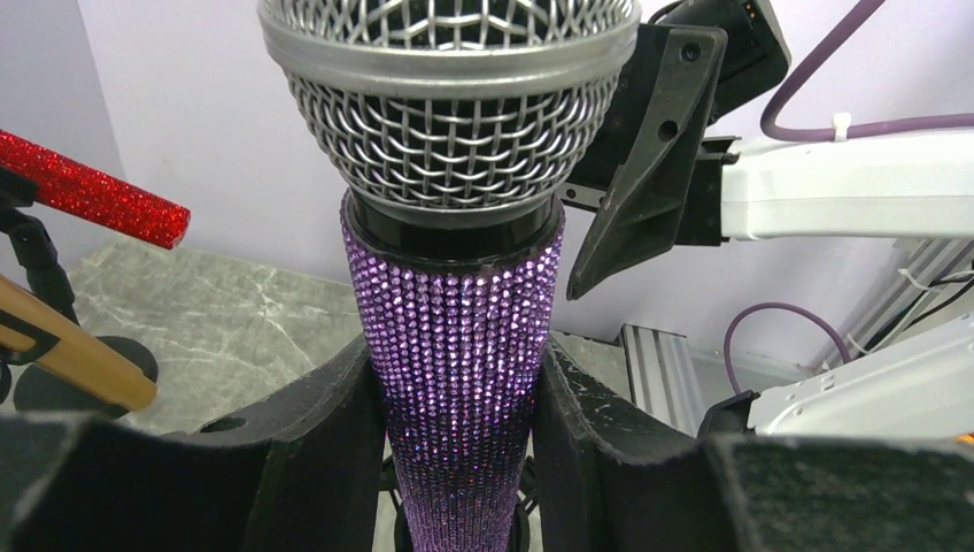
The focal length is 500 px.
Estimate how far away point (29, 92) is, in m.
0.513
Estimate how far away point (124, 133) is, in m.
0.629
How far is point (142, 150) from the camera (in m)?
0.640
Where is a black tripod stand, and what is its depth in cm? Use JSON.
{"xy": [41, 393], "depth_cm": 44.8}
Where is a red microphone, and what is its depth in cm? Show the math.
Position in the image: (79, 190)
Edges: (78, 216), (97, 170)
Size in pixels = √((97 − 78)² + (216 − 170)²) = 50 px
Real size ≈ 3.8 cm
Distance from the camera = focal length × real size ÷ size in pixels = 500 × 3.8 ÷ 50 = 38.0 cm
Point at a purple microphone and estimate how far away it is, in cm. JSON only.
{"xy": [451, 91], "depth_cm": 6.2}
